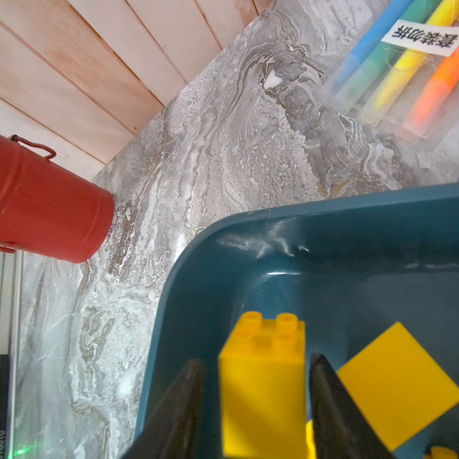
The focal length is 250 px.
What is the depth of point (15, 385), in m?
0.279
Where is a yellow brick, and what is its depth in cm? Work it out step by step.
Position in the image: (257, 440)
Edges: (220, 385), (306, 385)
Apparent size = 306 - 220 = 86 px
True size ~ 2.9 cm
Depth = focal length * true size / apparent size = 250 * 2.9 / 86 = 8.4 cm
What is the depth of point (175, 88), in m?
0.392
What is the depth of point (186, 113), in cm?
30.1
